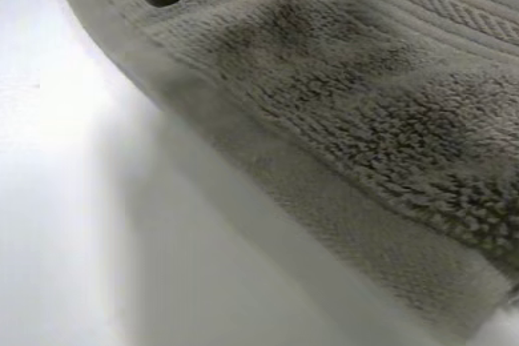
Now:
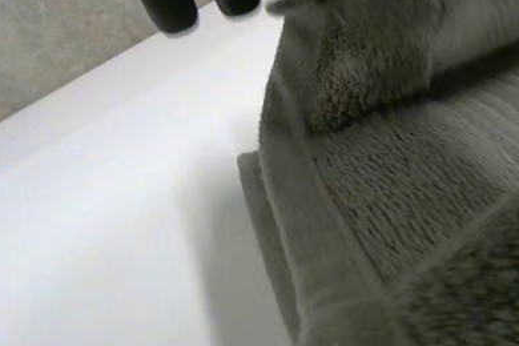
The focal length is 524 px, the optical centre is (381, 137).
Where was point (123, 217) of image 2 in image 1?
out of view
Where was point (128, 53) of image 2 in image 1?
out of view
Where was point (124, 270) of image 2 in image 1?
out of view
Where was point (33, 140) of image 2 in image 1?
out of view
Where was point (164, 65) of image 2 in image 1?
out of view
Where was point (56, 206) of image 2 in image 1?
out of view
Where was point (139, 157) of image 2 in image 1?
out of view
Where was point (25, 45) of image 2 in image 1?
out of view
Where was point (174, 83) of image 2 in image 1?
out of view
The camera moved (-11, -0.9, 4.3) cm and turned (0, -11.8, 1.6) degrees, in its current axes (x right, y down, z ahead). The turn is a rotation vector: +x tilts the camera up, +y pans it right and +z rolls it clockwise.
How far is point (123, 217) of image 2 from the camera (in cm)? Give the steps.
Match in image 1: out of view, so can't triangulate
Depth ~ 26.0 cm
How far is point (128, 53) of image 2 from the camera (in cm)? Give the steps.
Match in image 1: out of view, so can't triangulate
Depth ~ 49.3 cm
